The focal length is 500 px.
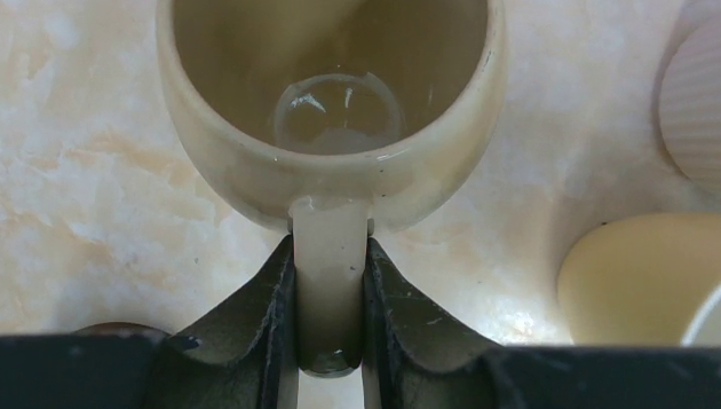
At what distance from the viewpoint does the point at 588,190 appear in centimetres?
22.6

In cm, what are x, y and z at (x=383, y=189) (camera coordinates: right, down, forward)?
(0.5, -0.4, 12.1)

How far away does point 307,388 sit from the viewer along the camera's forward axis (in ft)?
0.772

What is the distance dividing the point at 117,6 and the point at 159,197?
0.090m

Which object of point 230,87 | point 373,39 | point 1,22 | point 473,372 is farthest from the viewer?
point 1,22

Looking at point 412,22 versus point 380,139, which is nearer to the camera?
point 412,22

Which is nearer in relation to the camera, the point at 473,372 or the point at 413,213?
the point at 473,372

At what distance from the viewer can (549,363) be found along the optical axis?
0.035m

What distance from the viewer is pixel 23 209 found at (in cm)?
22.5

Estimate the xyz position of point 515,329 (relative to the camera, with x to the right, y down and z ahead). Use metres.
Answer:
(0.070, 0.057, 0.233)

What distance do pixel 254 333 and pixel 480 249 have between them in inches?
6.51

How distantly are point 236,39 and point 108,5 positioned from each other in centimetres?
10.7

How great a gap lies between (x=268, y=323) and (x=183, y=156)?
6.30 inches

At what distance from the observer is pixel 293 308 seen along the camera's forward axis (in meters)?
0.118

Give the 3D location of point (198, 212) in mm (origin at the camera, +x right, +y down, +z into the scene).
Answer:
(-76, 4, 226)

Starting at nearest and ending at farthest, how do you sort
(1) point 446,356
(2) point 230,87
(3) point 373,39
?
(1) point 446,356
(2) point 230,87
(3) point 373,39

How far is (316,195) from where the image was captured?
0.393ft

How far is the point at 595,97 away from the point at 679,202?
60mm

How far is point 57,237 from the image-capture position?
0.227 meters

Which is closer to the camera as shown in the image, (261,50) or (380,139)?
(261,50)

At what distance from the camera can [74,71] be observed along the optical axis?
21.9cm

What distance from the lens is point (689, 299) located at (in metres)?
0.132

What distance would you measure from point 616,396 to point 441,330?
5.0 cm
